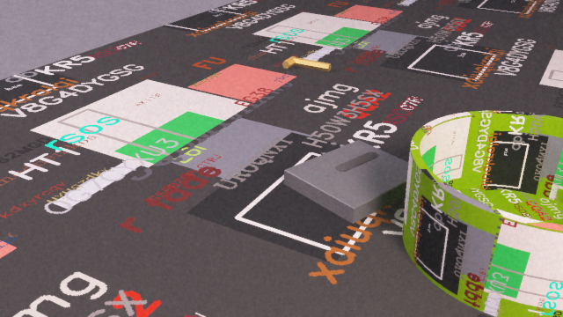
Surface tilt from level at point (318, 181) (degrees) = 1
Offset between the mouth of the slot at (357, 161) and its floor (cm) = 0.5
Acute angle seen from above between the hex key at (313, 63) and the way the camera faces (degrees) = 63
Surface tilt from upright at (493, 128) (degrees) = 2
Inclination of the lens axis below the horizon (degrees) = 27
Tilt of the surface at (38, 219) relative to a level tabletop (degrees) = 0
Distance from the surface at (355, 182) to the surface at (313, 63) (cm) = 21.0
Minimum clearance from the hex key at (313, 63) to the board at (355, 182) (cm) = 14.9
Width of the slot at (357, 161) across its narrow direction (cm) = 0.8
